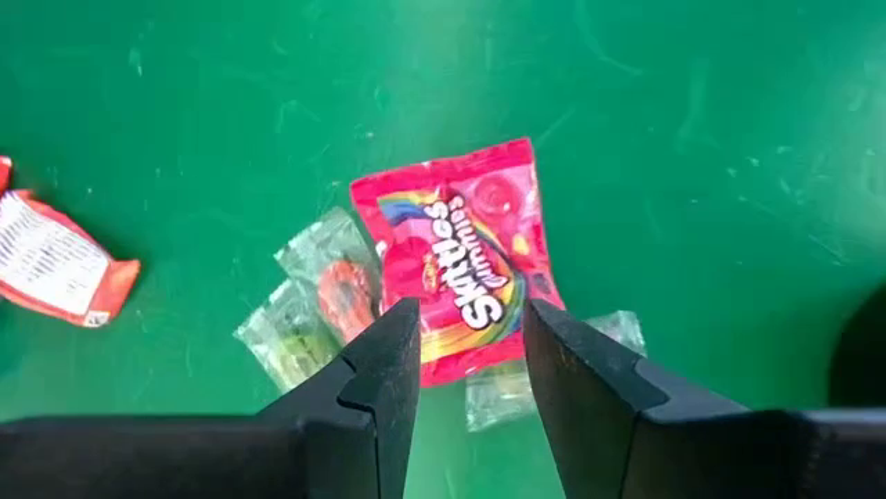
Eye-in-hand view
How much left-right adjustment before the fingers are lined up with the red candy packet located at column 450, row 209?
7 mm left
Going 100 mm along the direction the fingers point: short of the red candy packet located at column 450, row 209 still? Write 1 for yes and 0 for no.
0
What up/down adjustment of the end effector, in its own frame, centers it on the red candy packet located at column 450, row 209?
5 mm up
